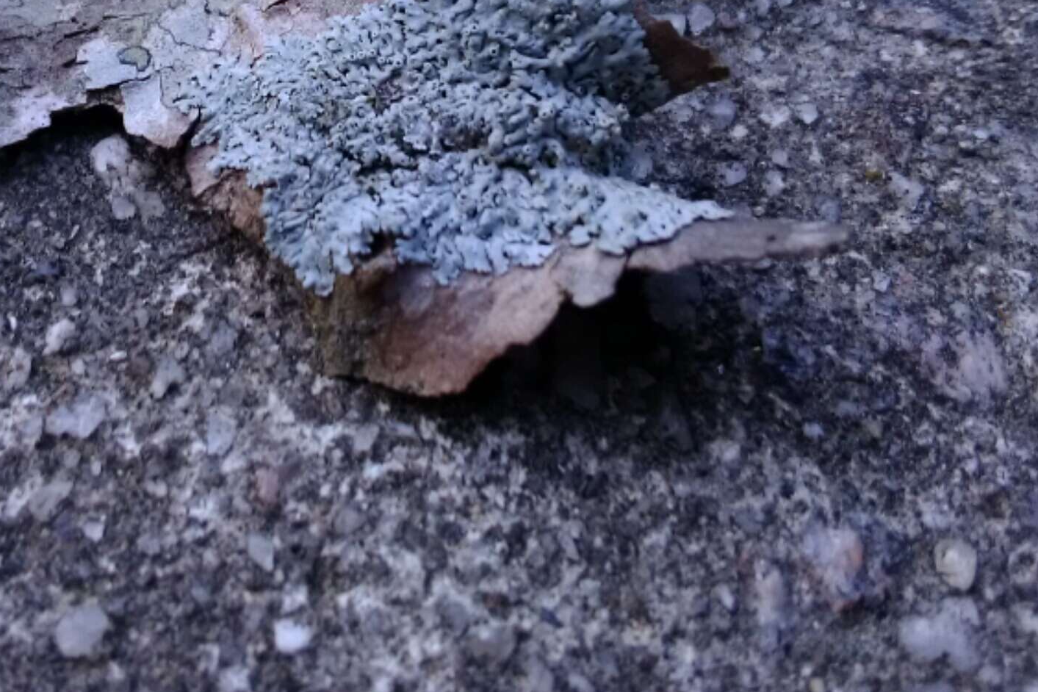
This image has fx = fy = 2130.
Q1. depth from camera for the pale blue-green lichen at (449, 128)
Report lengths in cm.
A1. about 16.2 cm

